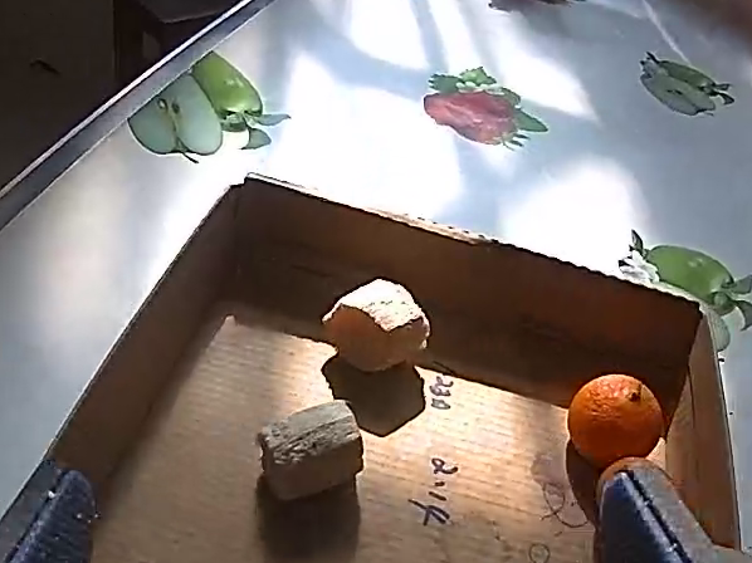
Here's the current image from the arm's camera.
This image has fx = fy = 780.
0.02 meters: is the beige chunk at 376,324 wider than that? Yes
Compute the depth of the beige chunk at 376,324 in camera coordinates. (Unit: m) Around 0.276 meters
